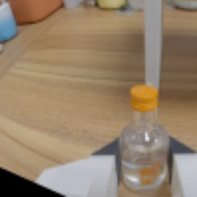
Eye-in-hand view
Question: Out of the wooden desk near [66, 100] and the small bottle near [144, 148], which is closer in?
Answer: small bottle

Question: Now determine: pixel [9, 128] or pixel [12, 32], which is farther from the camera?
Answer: pixel [12, 32]

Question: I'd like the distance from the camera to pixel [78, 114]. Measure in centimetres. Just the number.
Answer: 24

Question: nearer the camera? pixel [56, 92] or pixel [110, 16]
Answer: pixel [56, 92]

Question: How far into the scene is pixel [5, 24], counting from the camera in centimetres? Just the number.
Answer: 43

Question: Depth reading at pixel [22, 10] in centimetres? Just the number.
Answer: 50

